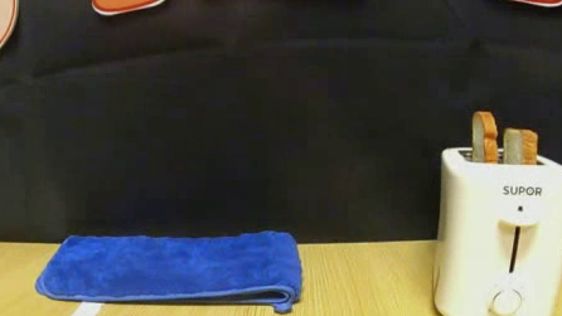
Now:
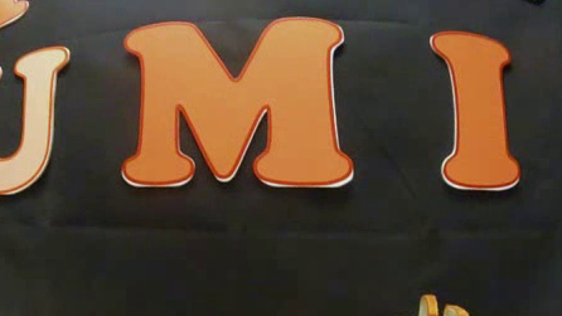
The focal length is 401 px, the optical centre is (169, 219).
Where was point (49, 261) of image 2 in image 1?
[37, 121]
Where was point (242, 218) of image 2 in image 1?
[237, 31]
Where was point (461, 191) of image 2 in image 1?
[500, 1]
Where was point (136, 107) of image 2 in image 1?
out of view
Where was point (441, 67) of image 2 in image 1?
out of view
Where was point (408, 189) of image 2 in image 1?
out of view
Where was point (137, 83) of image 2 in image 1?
out of view
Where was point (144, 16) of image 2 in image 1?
out of view
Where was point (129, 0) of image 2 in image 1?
out of view
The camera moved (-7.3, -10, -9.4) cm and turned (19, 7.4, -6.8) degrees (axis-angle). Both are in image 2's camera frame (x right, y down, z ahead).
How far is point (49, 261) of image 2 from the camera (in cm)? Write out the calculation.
Same point in image 1: (37, 121)
Lens distortion: too large to triangulate
Depth ≈ 75.5 cm
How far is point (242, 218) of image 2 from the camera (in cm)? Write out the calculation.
Same point in image 1: (237, 31)
Lens distortion: too large to triangulate
Depth ≈ 66.0 cm
